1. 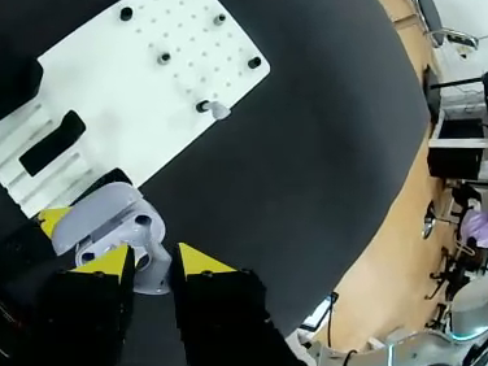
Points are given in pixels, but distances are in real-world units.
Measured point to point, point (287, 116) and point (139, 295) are 0.258 metres apart.
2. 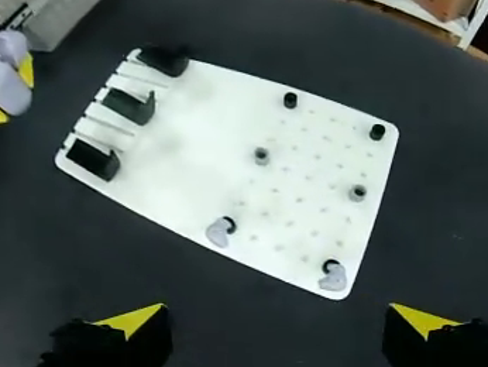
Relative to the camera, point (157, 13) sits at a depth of 0.348 metres.
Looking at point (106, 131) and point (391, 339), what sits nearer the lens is point (391, 339).
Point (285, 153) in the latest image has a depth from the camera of 0.238 metres.
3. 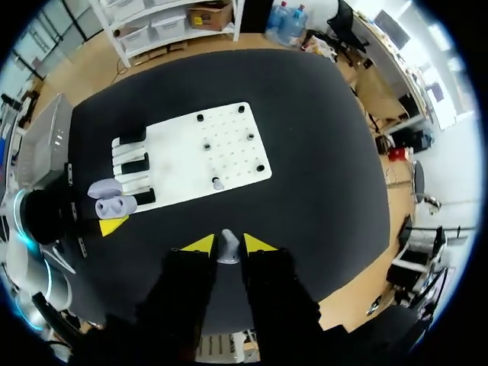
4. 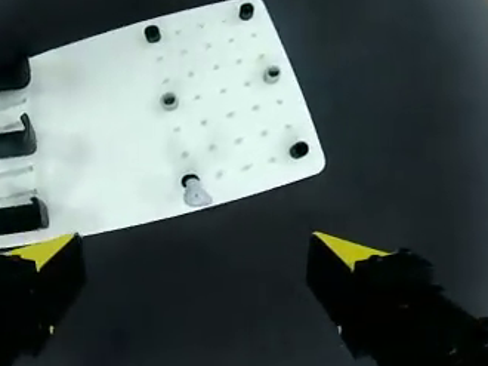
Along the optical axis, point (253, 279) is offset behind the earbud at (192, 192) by 0.038 metres.
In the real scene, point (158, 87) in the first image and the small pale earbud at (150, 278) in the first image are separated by 0.192 metres, point to point.
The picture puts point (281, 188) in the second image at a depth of 0.227 metres.
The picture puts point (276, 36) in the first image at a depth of 0.301 metres.
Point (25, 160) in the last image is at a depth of 0.202 metres.
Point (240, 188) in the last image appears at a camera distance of 0.221 metres.
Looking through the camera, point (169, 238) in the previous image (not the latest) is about 0.259 metres away.
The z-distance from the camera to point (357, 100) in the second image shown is 0.256 metres.
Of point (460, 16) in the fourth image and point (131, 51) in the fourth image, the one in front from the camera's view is point (131, 51) in the fourth image.
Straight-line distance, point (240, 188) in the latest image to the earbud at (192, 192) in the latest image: 0.045 metres.
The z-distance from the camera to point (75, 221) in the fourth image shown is 0.205 metres.
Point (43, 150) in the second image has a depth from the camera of 0.282 metres.
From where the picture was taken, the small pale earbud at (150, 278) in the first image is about 0.102 metres away.
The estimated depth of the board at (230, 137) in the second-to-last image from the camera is 0.285 metres.
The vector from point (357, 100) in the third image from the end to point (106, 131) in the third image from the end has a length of 0.240 metres.
